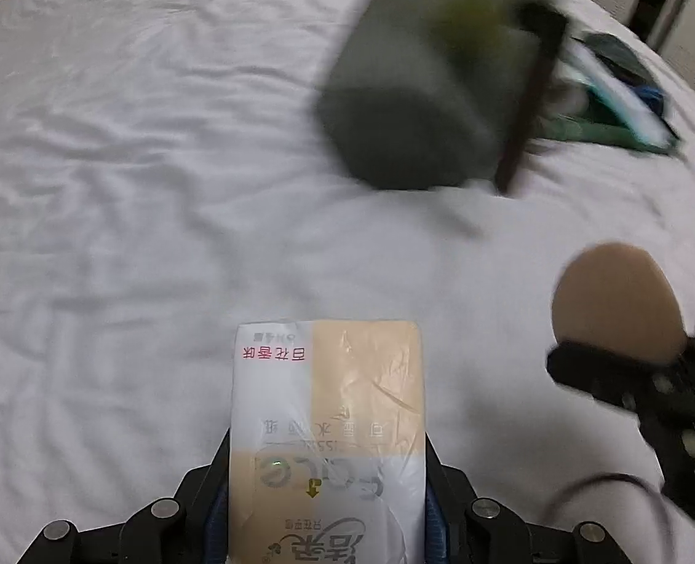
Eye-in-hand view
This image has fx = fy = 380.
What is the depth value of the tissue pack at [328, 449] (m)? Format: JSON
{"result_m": 0.09}

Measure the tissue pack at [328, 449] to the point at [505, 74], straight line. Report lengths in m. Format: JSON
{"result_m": 0.20}

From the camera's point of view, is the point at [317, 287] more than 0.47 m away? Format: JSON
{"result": false}

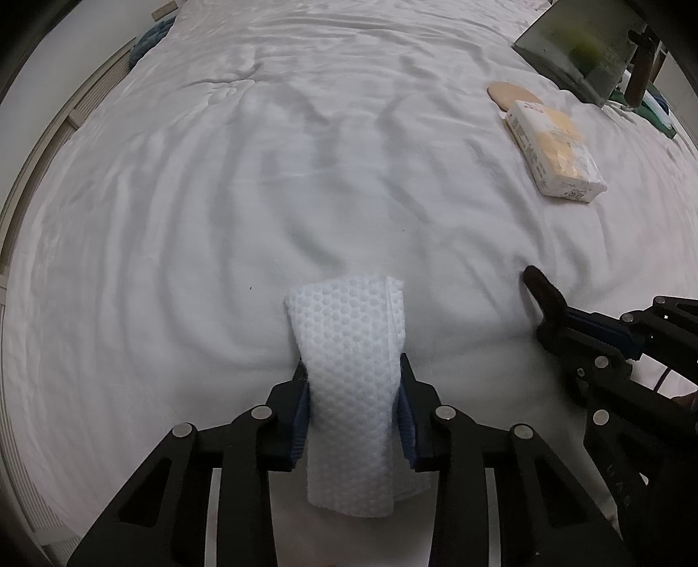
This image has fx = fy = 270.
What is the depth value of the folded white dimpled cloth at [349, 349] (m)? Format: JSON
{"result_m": 0.10}

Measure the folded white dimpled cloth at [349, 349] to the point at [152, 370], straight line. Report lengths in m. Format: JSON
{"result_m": 0.10}

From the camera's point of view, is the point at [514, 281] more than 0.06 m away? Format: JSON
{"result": true}

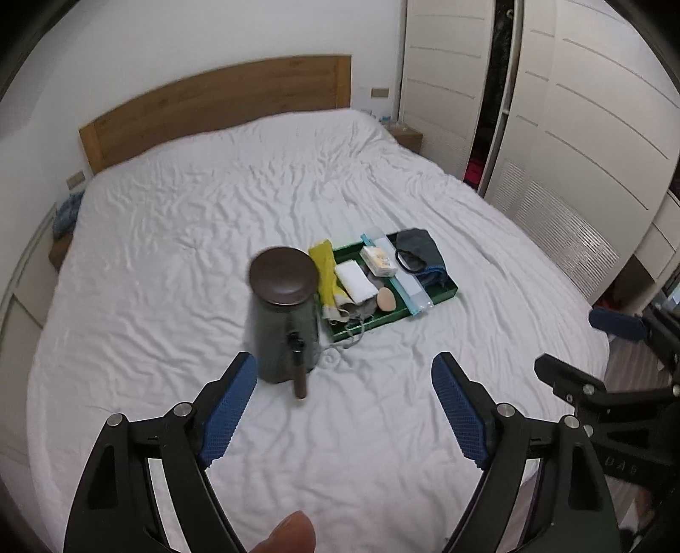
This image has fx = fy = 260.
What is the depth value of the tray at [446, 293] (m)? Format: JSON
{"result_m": 0.53}

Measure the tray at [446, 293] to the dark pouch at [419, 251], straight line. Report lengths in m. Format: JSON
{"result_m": 0.11}

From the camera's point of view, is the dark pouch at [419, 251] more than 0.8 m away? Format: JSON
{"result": false}

